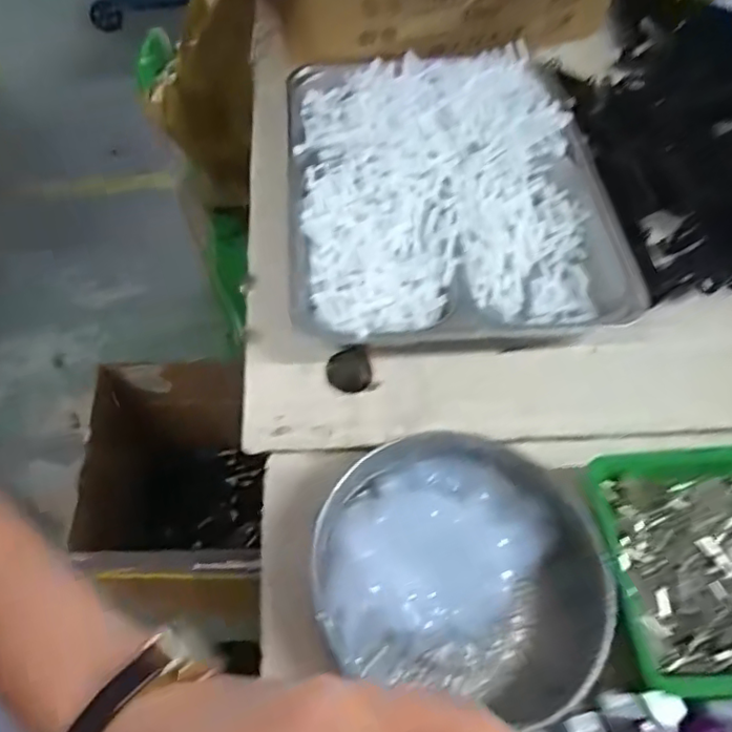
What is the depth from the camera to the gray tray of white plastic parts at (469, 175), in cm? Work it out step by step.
Edge pixels: (291, 292), (650, 294)
Actual size parallel to the image plane ≈ 26.6 cm
Size in the image = sqrt((650 - 291)^2 + (294 - 292)^2) = 359 px
Focal length ≈ 630 px
Distance = focal length * actual size / size in the image = 630 * 26.6 / 359 = 46.7 cm
